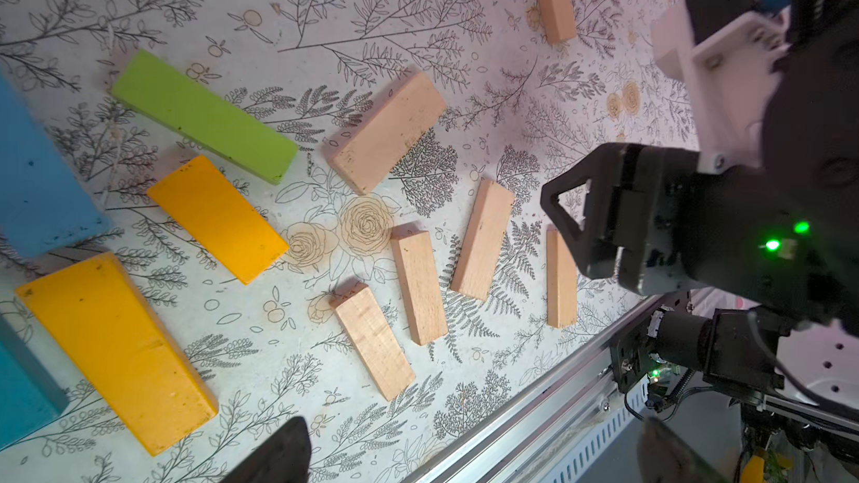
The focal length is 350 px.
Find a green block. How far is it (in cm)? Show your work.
Location: (152, 86)
Endpoints: (193, 139), (220, 97)
Apparent size = √((220 − 193)² + (139 − 97)²) = 50 px
True size ≈ 2.4 cm
Distance = focal length × true size ÷ apparent size = 350 × 2.4 ÷ 50 = 16.8 cm
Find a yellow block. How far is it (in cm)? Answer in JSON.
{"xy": [89, 305], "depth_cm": 15.2}
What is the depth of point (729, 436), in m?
0.66
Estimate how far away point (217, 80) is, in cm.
18.6
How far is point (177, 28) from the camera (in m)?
0.17
